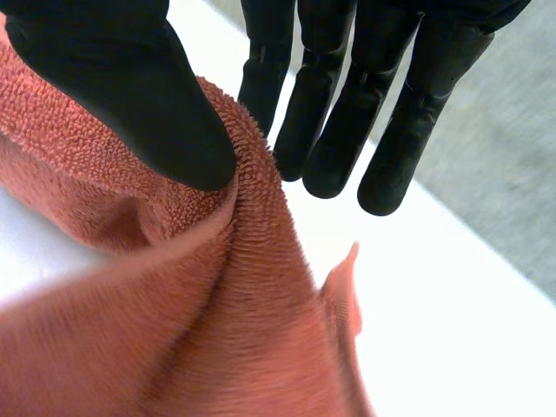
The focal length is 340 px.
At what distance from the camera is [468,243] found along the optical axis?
0.59m

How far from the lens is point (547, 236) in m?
0.59

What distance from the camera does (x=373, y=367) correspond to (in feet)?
0.97

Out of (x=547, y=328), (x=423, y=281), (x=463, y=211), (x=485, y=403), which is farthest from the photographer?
(x=463, y=211)

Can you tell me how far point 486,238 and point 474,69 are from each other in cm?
30.6

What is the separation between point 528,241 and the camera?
606mm

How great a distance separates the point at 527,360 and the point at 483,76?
0.44 m

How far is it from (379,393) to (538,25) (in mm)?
578

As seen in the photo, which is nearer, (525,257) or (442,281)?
(442,281)

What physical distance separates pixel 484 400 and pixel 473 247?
1.025 ft

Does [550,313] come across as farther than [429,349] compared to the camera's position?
Yes

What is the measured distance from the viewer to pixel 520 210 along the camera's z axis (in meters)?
0.60

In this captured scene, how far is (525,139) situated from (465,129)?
9.1 centimetres

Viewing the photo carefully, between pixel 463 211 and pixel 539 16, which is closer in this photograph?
pixel 539 16

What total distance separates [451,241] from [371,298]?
277 millimetres

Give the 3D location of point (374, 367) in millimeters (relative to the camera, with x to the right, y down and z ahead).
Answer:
(87, 141, 294)

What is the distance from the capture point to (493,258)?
60.5 cm

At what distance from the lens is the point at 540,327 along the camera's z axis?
0.52 m

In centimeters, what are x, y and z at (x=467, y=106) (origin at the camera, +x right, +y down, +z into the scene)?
(33.8, -17.4, 59.4)

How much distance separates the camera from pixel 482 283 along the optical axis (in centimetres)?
51.0

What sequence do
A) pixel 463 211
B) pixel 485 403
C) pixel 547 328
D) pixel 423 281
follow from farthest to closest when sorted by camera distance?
pixel 463 211, pixel 547 328, pixel 423 281, pixel 485 403

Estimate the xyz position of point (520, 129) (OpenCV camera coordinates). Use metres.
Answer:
(0.409, -0.126, 0.563)

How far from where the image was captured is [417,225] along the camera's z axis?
0.53 metres
